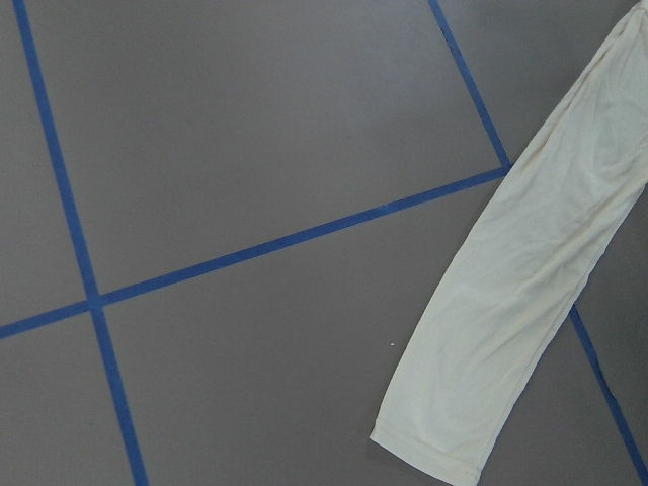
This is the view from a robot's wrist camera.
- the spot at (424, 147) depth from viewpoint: 46.1 centimetres.
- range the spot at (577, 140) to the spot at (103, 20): 48.3 centimetres.
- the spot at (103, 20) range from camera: 44.8 centimetres.
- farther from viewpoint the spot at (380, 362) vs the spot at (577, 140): The spot at (577, 140).
